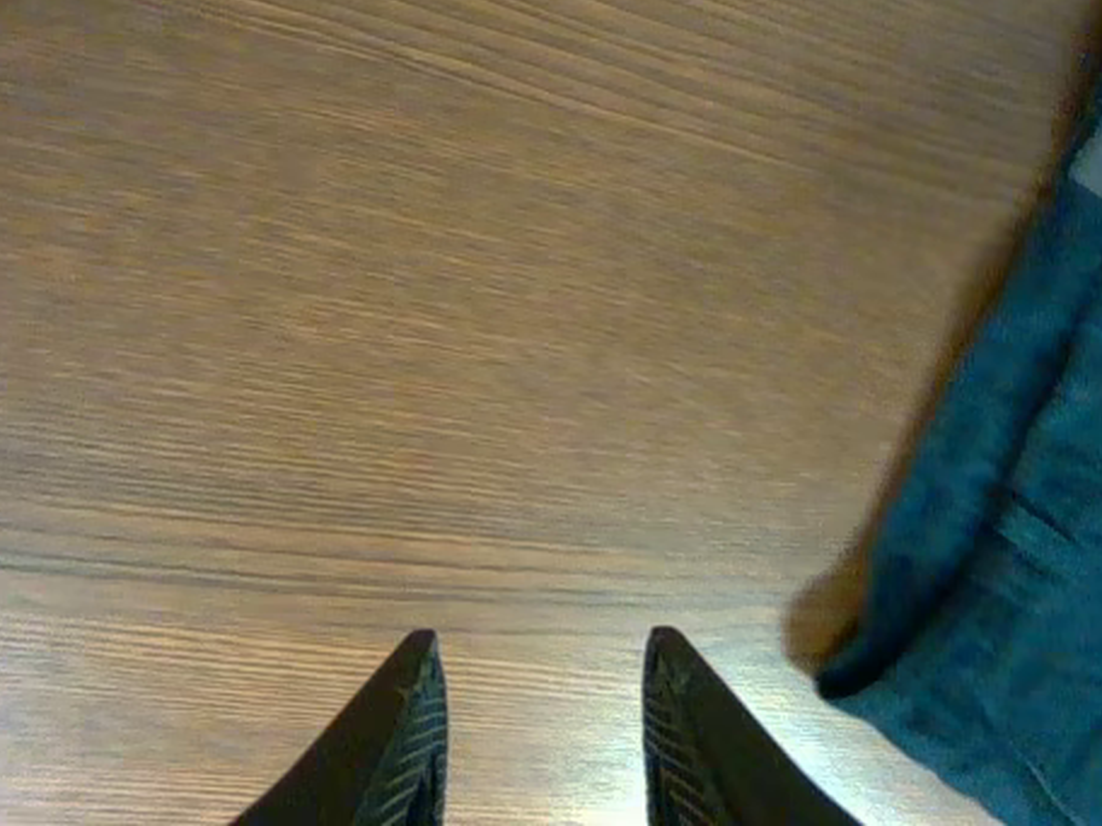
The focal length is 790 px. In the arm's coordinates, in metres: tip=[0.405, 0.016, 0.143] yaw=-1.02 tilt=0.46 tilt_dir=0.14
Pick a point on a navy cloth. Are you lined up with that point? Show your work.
Navy cloth: pixel (1083, 655)
Going straight down, the gripper lands at: (453, 480)
Gap right in the image ≈ 0.238 m
Gap up in the image ≈ -0.071 m
Image right, in the arm's axes = (cos(yaw), sin(yaw)) = (cos(-1.02), sin(-1.02)) = (0.523, -0.852)
Image up, in the arm's axes = (-sin(yaw), cos(yaw)) = (0.852, 0.523)
Move = gap right × image right + gap up × image up = 0.238 × (0.523, -0.852) + (-0.071) × (0.852, 0.523) = (0.064, -0.240) m
New position = tip + move = (0.405, 0.016) + (0.064, -0.240) = (0.469, -0.224) m
Distance to move = √(0.064² + (-0.240)²) = 0.248 m
Lined up (within 0.02 m)? 0.248 ≥ 0.02, so no
